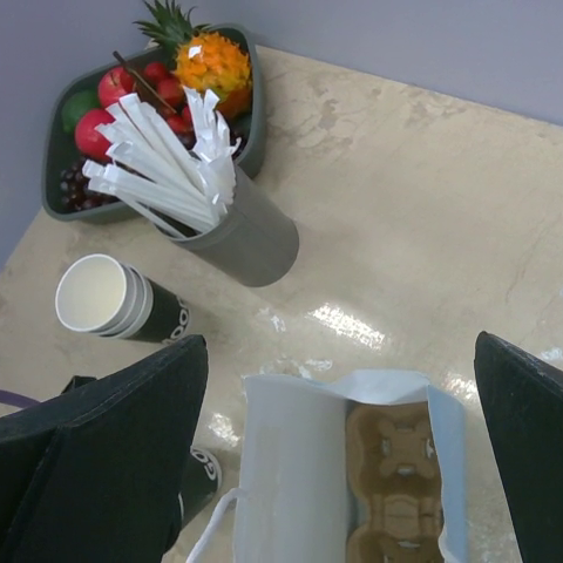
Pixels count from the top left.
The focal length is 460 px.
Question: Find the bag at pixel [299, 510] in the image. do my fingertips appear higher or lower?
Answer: Higher.

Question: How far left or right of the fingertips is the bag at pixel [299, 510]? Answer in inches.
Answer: Left 1.2 inches.

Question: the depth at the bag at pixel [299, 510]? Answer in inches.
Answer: 12.7 inches.

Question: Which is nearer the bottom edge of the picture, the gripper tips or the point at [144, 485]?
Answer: The point at [144, 485].

